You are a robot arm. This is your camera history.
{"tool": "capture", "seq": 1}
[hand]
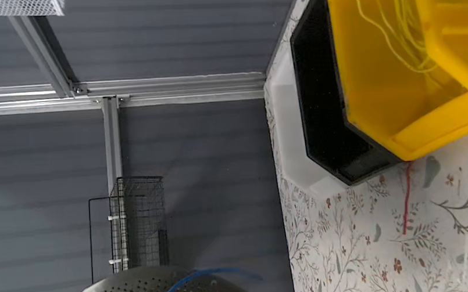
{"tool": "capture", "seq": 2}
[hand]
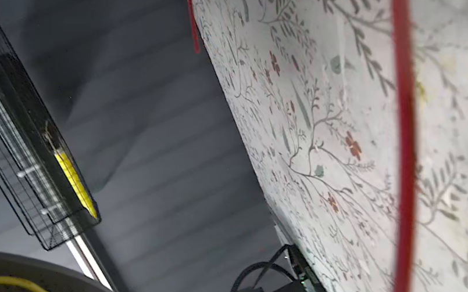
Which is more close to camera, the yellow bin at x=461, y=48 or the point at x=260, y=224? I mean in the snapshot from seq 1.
yellow bin at x=461, y=48

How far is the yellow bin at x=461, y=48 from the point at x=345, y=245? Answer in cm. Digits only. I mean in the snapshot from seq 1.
38.3

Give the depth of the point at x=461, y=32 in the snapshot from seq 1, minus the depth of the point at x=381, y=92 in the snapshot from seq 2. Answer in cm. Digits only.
9.7

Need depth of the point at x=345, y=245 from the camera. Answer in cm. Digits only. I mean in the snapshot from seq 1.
56.0

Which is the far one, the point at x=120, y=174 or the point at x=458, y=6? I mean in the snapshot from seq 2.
point at x=120, y=174

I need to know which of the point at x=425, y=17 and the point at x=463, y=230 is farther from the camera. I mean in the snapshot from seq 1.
point at x=463, y=230

